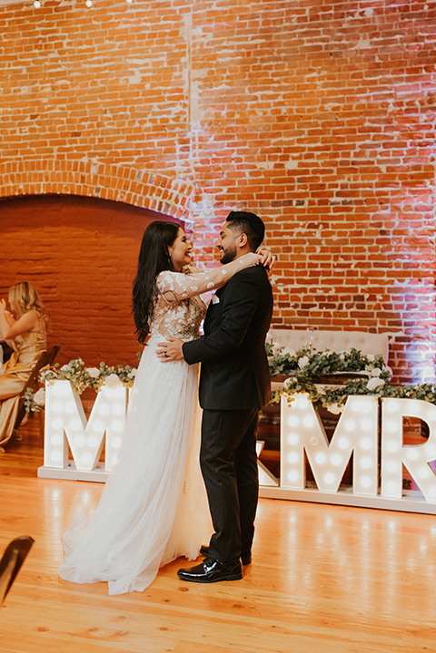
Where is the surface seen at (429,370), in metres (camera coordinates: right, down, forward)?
(2.13, 0.44, 6.19)

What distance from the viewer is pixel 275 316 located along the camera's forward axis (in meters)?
6.68

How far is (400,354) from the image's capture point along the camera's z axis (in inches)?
247

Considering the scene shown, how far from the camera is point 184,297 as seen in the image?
117 inches

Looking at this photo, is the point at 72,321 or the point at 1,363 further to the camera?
the point at 72,321

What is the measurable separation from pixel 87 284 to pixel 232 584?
17.4ft

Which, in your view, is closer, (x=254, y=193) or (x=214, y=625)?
(x=214, y=625)

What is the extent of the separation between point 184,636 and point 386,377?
2.86 m

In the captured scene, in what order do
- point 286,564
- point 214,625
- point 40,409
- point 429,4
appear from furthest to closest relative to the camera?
point 429,4 > point 40,409 > point 286,564 > point 214,625

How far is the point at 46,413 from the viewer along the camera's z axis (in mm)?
4523

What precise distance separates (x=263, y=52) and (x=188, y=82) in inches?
34.4

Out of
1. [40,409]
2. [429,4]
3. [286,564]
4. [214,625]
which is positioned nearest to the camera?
[214,625]

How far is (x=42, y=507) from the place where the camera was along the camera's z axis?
3.87m

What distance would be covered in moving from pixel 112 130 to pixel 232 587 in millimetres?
5646

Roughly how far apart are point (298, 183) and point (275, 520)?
3.92m

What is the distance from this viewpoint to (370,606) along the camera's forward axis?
261 centimetres

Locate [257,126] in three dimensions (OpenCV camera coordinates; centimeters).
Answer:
(42, -214, 657)

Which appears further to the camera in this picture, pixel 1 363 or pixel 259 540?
pixel 1 363

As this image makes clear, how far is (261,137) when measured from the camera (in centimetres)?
657

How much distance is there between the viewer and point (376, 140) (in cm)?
624

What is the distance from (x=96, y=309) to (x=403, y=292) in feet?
11.9

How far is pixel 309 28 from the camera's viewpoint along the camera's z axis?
6367mm

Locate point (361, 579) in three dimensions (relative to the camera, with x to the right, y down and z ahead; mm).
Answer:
(672, 1189, 2885)
